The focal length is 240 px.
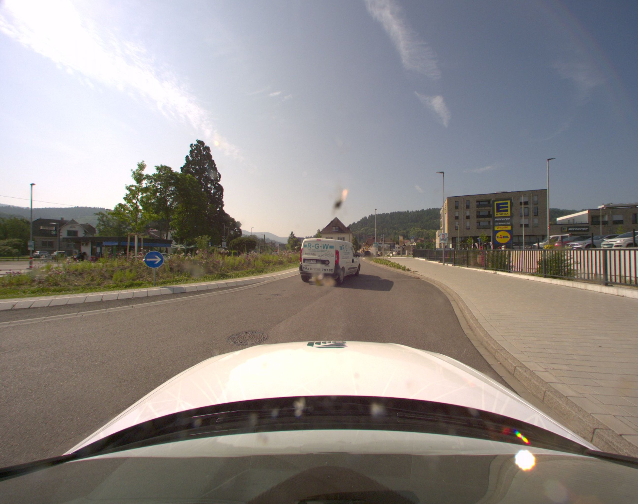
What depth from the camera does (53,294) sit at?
27.4 ft

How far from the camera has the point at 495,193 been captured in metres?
67.9

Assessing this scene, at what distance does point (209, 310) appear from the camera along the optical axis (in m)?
6.00

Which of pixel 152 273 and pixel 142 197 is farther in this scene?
pixel 142 197

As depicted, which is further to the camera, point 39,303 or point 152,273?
point 152,273

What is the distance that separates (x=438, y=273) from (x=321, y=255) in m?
7.68

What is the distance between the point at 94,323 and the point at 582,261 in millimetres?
26561

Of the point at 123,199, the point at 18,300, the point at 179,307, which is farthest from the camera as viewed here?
the point at 123,199

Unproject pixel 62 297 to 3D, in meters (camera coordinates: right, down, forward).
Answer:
(-7.45, 1.32, 6.82)

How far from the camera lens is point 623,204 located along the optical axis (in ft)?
200

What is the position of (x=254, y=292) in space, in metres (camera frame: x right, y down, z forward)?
(-2.35, 1.41, 8.09)

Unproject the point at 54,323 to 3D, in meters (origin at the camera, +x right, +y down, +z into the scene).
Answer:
(-5.69, 1.52, 5.04)

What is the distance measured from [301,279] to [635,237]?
74.7 feet

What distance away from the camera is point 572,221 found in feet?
221

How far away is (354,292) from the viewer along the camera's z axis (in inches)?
318

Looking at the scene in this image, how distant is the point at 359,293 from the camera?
314 inches

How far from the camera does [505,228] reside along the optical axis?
35822 millimetres

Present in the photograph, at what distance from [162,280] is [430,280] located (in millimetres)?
11874

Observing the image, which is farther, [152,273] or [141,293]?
[152,273]

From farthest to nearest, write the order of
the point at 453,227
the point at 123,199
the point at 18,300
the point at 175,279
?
1. the point at 453,227
2. the point at 123,199
3. the point at 175,279
4. the point at 18,300

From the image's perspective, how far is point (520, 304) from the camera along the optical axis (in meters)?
5.87

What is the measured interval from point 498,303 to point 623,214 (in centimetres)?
8703

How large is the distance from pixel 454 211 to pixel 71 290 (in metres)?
80.7
